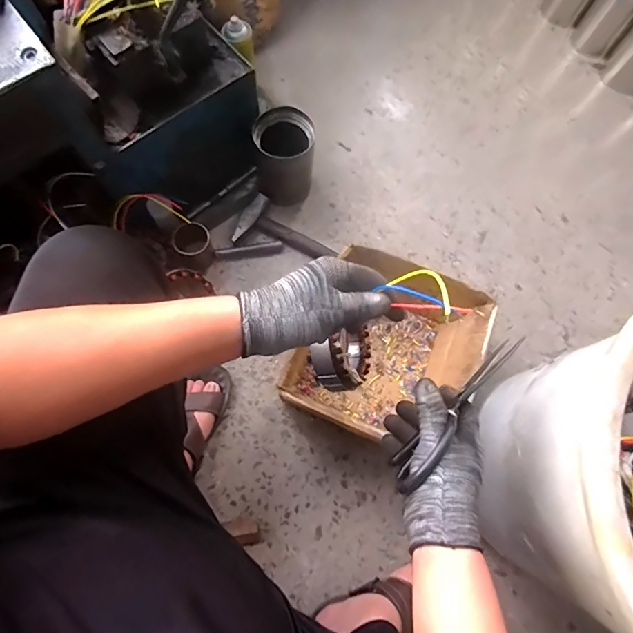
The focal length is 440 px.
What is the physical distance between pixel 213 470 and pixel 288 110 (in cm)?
69.2

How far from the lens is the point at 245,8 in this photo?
0.972 meters

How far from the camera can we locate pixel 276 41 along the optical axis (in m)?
1.059

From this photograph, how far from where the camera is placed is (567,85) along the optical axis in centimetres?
117.9

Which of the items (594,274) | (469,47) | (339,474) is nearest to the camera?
(339,474)

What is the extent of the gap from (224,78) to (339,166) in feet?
1.102

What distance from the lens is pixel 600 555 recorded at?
14.78 inches

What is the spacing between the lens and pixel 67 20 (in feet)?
1.960

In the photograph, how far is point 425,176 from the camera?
101.5cm

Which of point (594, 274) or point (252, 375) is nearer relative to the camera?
point (252, 375)

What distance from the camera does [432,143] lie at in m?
1.024

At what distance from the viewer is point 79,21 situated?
0.601m

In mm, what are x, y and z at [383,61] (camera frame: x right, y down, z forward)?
(164, -632, 1060)

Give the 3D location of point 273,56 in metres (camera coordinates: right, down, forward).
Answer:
(-0.107, -0.645, 1.049)

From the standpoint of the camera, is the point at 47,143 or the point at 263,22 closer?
the point at 47,143

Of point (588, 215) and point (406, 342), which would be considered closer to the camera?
point (406, 342)

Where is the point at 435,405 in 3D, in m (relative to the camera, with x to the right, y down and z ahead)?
(0.111, 0.084, 0.424)

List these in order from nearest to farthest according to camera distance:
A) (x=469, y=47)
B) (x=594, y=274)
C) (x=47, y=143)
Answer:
1. (x=47, y=143)
2. (x=594, y=274)
3. (x=469, y=47)

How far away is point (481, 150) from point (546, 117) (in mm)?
218

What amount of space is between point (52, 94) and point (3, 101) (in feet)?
0.180

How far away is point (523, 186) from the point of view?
1.036 meters

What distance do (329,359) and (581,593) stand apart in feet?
1.163

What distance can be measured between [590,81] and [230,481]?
129.1cm
